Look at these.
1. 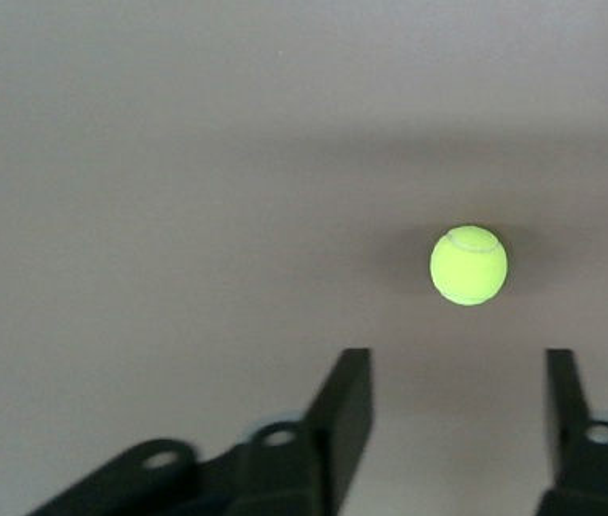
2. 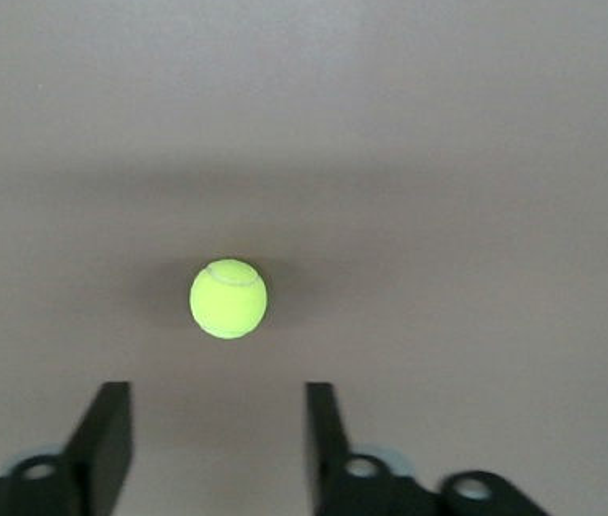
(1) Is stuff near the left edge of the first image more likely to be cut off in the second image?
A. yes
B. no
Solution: A
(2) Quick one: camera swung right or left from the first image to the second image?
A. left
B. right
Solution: B
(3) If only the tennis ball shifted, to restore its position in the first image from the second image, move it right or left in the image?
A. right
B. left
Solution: A
